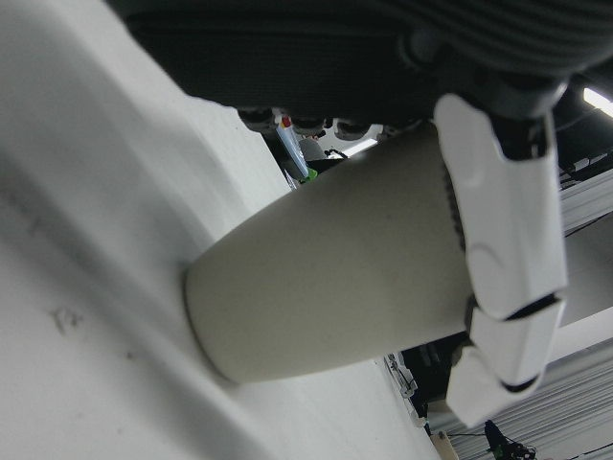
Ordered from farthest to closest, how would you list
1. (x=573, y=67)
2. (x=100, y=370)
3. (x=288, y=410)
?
(x=288, y=410), (x=100, y=370), (x=573, y=67)

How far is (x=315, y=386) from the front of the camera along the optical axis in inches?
11.28

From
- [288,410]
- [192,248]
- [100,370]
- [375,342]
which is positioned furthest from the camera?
[288,410]

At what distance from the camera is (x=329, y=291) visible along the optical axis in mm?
129

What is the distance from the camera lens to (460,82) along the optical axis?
0.076 m

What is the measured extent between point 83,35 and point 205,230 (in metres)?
0.096

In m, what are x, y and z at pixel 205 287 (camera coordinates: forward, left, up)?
(0.155, 0.036, -0.021)

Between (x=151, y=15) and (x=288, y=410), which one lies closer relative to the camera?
(x=151, y=15)

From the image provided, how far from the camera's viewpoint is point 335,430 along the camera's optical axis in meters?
0.289

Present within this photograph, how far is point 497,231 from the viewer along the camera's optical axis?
8.4cm

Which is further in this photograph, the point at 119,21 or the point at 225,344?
the point at 119,21

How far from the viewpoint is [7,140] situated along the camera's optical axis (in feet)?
0.358

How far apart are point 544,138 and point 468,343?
2.36 inches

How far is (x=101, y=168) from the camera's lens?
5.79 inches

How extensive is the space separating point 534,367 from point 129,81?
7.74 inches

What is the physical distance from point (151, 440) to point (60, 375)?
1.28 inches

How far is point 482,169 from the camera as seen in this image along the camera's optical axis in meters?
0.080

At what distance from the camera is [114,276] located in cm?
12.8

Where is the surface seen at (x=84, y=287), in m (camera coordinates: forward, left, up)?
(0.114, 0.057, -0.015)

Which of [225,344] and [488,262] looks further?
[225,344]

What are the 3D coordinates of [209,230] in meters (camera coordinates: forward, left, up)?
(0.221, 0.049, -0.001)

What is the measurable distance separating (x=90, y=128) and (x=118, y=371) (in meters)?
0.085

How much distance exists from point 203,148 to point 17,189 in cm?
17.6
